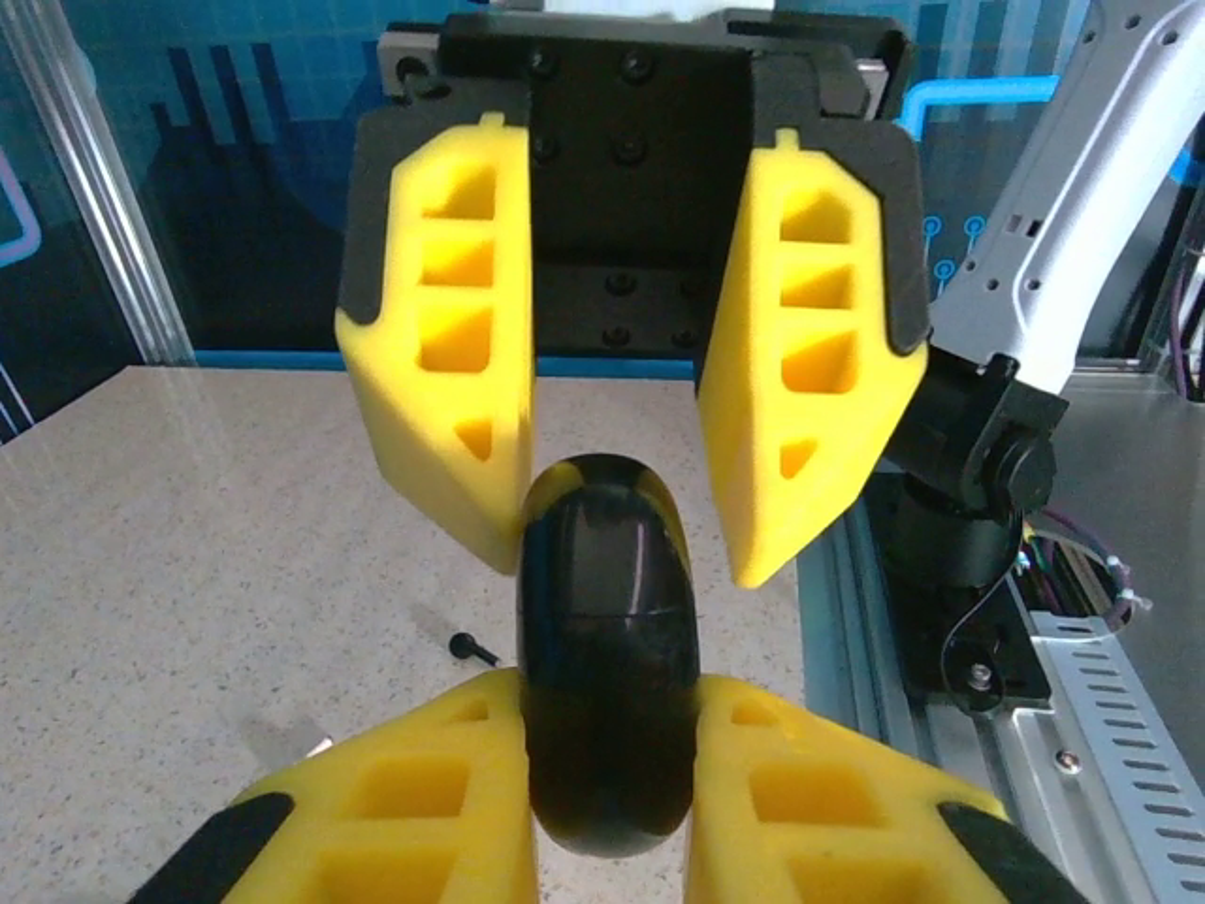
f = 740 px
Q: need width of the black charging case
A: approx. 1.9 cm
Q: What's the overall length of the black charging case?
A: approx. 4.4 cm
